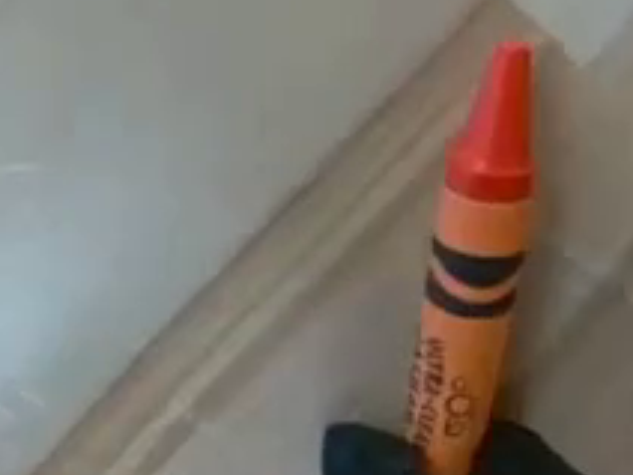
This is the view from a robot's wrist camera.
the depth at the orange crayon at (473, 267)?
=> 0.077 metres
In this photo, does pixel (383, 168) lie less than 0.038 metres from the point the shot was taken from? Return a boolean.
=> false
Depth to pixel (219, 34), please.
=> 0.072 metres
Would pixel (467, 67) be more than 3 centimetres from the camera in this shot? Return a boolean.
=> true
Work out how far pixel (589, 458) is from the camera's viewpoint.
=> 0.093 metres
